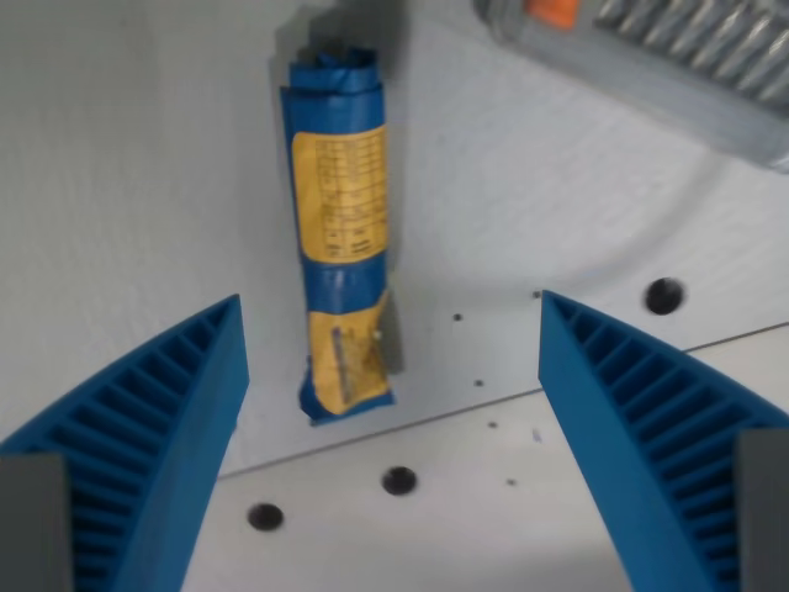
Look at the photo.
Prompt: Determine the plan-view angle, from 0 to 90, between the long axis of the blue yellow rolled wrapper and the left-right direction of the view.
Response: 89°.

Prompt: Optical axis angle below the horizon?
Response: 63°.

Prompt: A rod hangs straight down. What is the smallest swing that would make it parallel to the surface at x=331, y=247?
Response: 74°.

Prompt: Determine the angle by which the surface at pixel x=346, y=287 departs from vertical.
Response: 85°.

